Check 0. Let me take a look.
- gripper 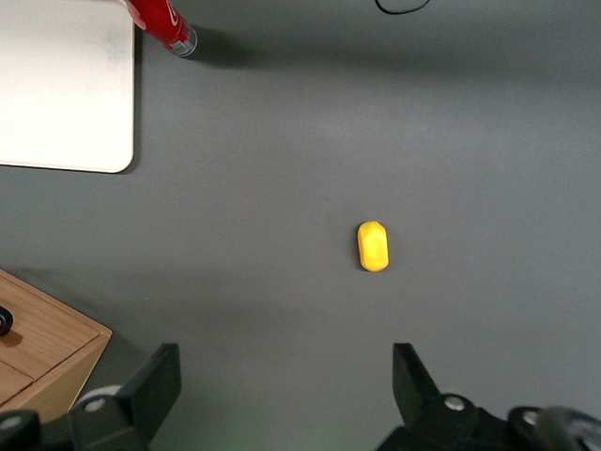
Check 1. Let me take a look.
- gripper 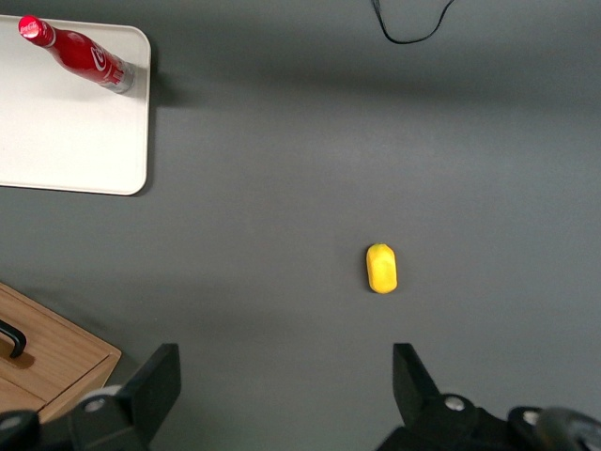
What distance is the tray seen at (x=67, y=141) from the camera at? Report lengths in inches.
~23.3 inches
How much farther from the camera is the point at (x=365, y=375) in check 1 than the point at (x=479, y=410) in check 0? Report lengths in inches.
20.8 inches
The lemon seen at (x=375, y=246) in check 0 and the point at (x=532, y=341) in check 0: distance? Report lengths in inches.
~13.5 inches
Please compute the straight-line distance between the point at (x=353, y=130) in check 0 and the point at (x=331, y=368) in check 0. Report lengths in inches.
~16.0 inches
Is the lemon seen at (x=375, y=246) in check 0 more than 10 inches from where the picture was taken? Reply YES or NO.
YES
